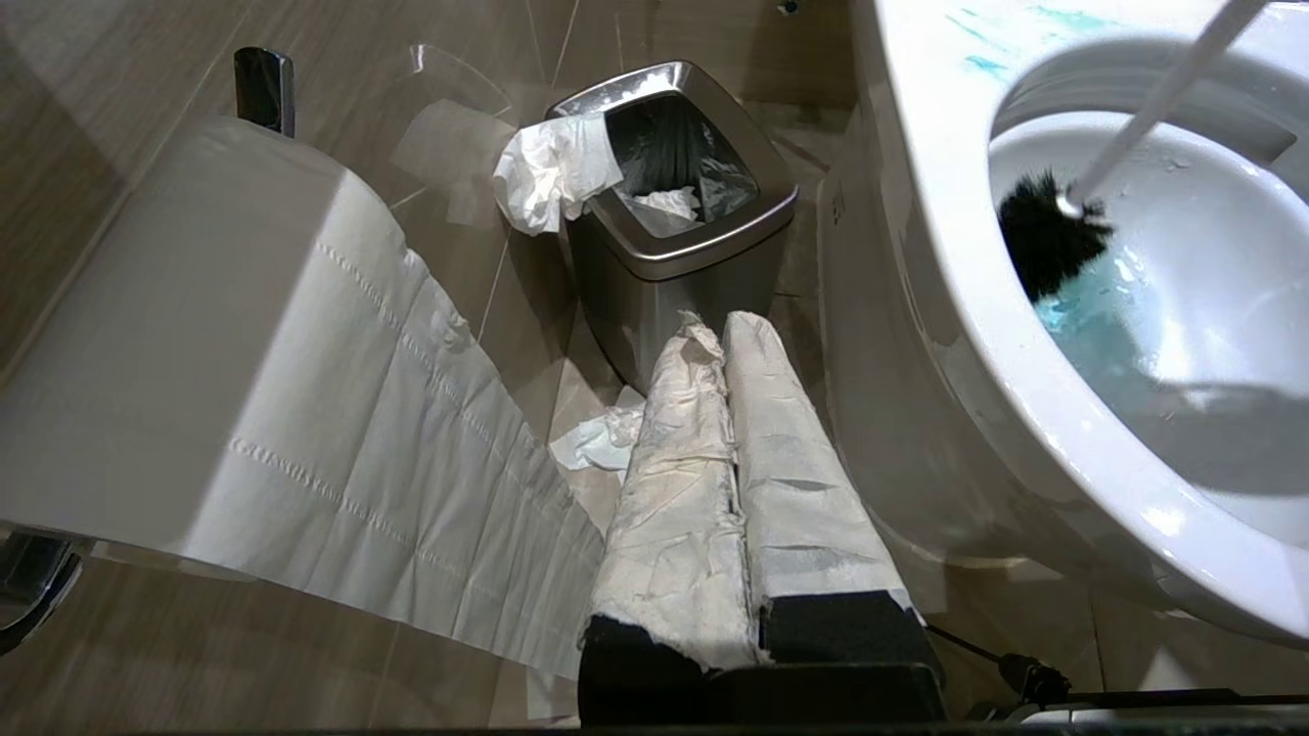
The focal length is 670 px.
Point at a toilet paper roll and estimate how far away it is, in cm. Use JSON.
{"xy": [261, 417], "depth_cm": 14.7}
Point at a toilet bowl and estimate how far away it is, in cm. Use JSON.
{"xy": [1075, 432], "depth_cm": 34.6}
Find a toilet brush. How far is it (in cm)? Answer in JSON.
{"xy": [1056, 231], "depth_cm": 56.5}
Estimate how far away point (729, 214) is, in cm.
63.4
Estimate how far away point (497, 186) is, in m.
0.551
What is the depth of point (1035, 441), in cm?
35.0
